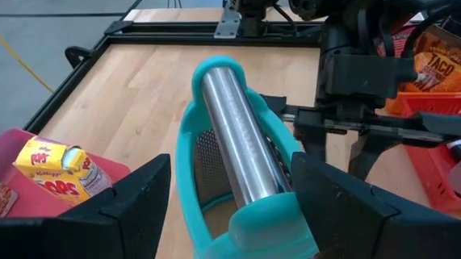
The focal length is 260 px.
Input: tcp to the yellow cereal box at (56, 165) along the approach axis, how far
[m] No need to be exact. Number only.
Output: 0.15
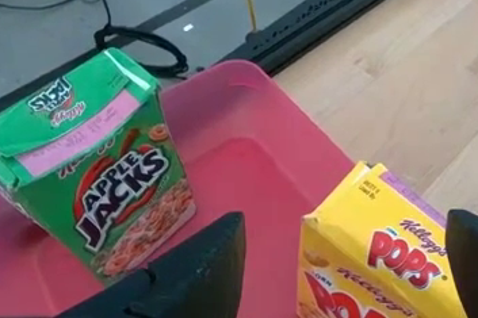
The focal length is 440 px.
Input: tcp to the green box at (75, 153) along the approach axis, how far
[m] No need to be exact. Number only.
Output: 0.08
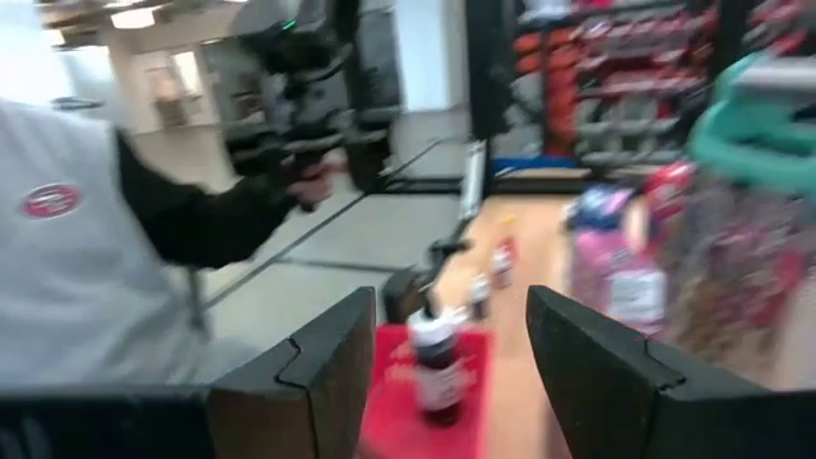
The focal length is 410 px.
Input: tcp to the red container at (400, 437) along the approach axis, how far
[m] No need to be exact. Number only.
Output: 0.15
